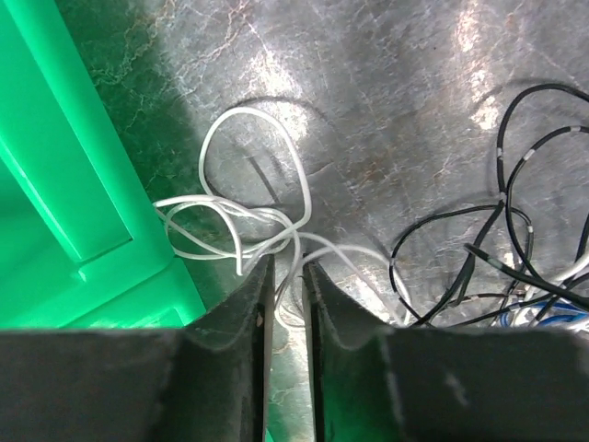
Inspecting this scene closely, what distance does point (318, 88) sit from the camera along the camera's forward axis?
0.11m

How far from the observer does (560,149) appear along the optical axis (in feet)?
0.34

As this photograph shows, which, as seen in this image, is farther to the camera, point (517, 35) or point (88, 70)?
point (88, 70)

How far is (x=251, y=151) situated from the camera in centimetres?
12.9

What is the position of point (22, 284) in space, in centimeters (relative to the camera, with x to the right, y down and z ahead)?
(-8.6, 2.0, 11.3)

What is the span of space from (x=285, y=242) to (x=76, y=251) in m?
0.07

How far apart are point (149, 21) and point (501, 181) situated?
0.12 m

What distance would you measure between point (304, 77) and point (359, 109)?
20 millimetres

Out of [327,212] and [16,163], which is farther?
[327,212]

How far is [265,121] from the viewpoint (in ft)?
0.40

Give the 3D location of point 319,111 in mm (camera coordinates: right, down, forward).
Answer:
(9, -35, 115)

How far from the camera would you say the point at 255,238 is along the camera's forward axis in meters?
0.15

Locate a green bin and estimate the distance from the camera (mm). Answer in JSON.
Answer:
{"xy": [64, 166], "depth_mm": 100}

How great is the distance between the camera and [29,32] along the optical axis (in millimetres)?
88

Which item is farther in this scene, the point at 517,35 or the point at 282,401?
the point at 282,401

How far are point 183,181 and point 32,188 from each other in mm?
53

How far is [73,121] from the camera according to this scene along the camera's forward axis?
0.322 feet

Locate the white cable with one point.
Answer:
(268,220)

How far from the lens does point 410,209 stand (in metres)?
0.13
